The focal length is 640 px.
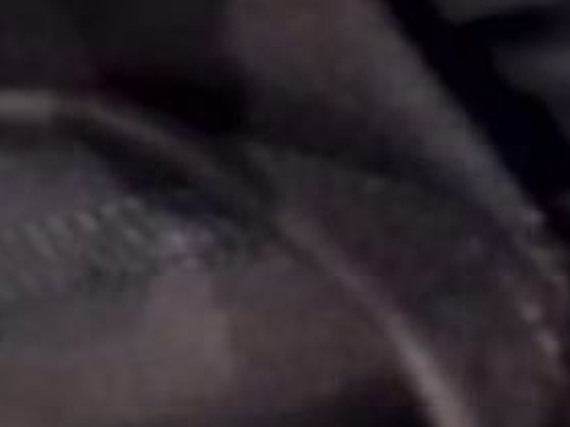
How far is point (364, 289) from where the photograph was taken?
0.058 m

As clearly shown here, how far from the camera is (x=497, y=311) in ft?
0.188

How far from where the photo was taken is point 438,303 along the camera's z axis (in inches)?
2.26

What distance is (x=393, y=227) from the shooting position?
59 millimetres

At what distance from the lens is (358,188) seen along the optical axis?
6.0cm

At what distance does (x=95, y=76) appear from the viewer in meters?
0.064

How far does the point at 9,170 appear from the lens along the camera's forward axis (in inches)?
2.56

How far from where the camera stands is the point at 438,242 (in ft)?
0.191

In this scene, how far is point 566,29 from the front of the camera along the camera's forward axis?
5.5 cm
